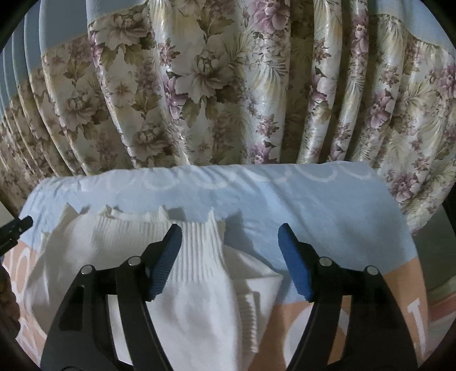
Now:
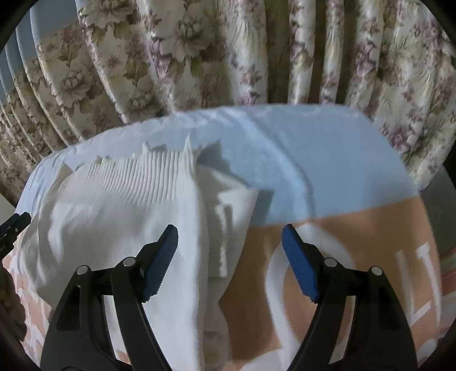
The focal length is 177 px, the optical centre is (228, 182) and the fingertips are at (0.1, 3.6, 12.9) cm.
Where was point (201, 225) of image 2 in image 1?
[235, 314]
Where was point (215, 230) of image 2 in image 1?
[246, 315]
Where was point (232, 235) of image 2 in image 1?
[261, 318]
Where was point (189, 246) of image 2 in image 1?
[227, 334]
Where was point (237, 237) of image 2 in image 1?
[264, 318]
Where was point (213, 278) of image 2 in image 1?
[245, 354]
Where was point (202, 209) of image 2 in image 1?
[234, 298]
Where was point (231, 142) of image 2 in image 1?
[253, 214]
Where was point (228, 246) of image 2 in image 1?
[257, 327]
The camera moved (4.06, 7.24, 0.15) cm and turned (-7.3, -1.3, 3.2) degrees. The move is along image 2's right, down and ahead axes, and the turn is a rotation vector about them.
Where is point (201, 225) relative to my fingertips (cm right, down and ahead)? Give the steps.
Same point in image 1: (235, 314)
Lens distortion: too large to triangulate
Estimated depth ~ 15.4 cm
Right of the camera ~ -2.4 cm
Down from the camera ~ 3.9 cm
Offset = (right, down, depth) - fingertips = (-2.4, 3.9, 15.4) - (0.1, 3.6, 12.9) = (-2.5, 0.3, 2.5) cm
Between the fingers? no
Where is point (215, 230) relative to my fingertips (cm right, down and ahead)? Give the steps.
Same point in image 1: (246, 315)
Lens distortion: too large to triangulate
Estimated depth ~ 16.2 cm
Right of the camera ~ -1.2 cm
Down from the camera ~ 4.6 cm
Offset = (right, down, depth) - fingertips = (-1.2, 4.6, 16.2) - (0.1, 3.6, 12.9) = (-1.3, 1.0, 3.3) cm
Between the fingers? no
